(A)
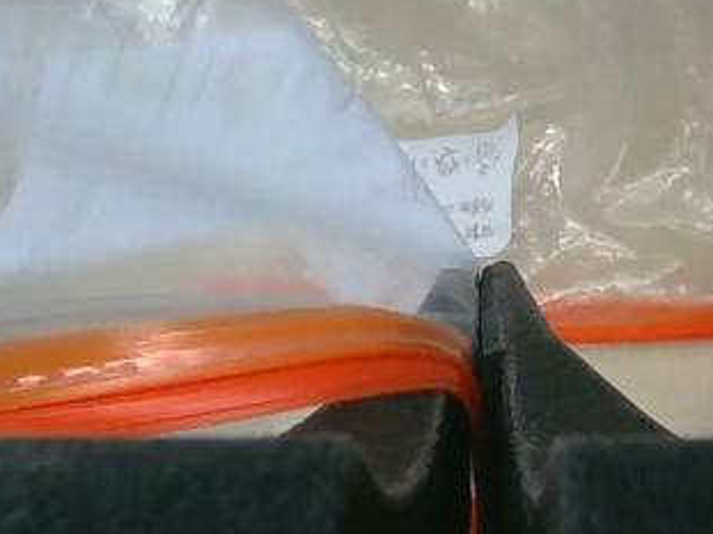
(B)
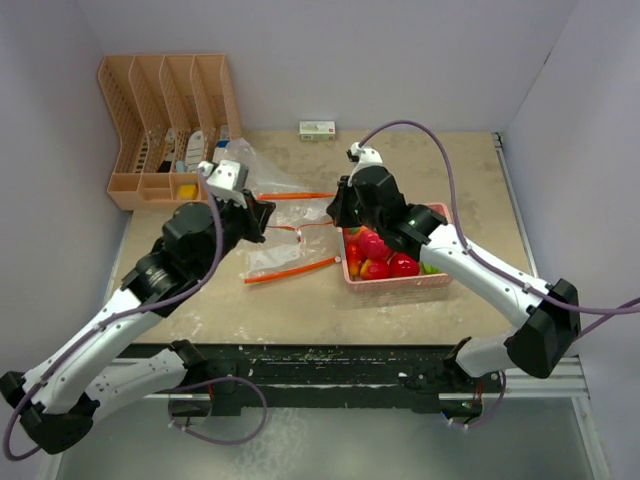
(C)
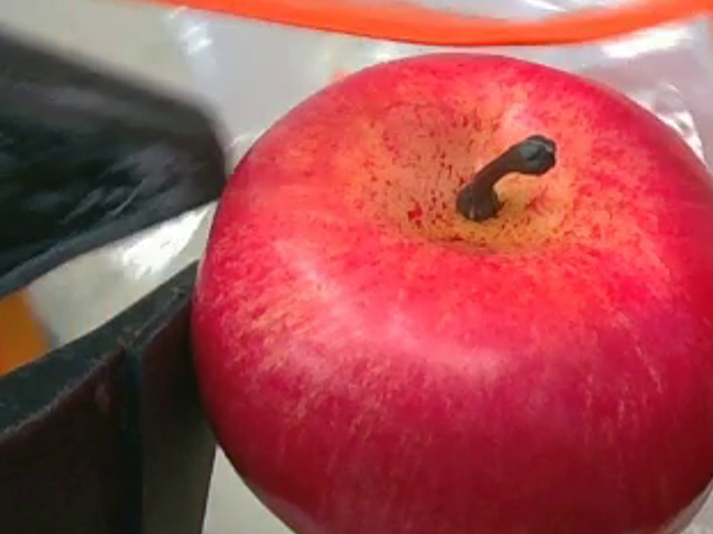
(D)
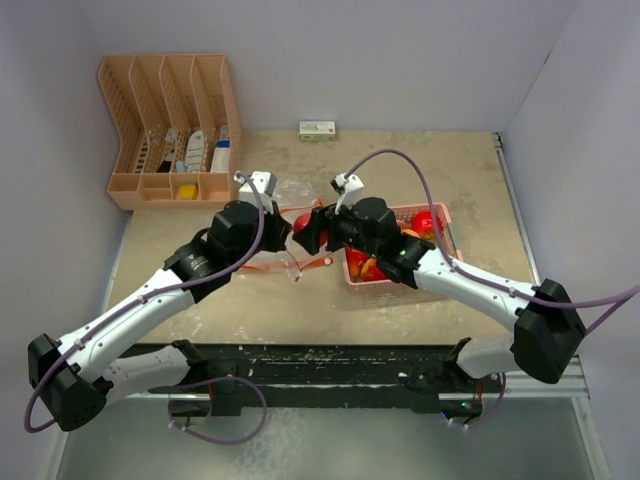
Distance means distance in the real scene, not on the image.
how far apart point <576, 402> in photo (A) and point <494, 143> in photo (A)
They're about 31cm apart.
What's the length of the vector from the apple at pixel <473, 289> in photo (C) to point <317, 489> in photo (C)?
Approximately 3cm.
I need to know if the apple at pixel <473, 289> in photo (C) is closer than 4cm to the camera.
no
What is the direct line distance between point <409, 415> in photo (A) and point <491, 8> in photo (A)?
My estimate is 33cm.
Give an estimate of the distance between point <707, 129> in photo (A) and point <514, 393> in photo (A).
My estimate is 29cm.
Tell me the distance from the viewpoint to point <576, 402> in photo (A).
Around 9cm.
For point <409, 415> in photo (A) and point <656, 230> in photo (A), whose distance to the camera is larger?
point <656, 230> in photo (A)
